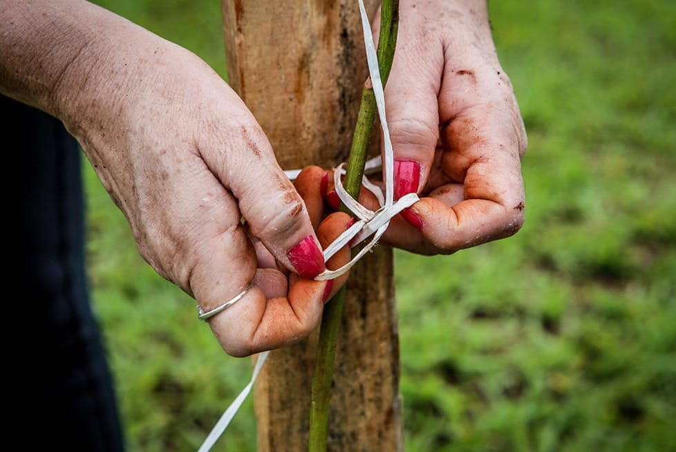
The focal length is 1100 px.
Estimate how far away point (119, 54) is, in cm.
36.1
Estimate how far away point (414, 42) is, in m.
0.40
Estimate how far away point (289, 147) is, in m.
0.42
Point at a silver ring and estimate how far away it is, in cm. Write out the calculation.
Pixel: (223, 305)
Edges: (199, 318), (253, 284)
Size in the image = sqrt((253 - 199)**2 + (318 - 284)**2) = 64 px
Actual size ~ 2.0 cm
Depth = focal length * actual size / size in the image = 1100 * 2.0 / 64 = 34.4 cm
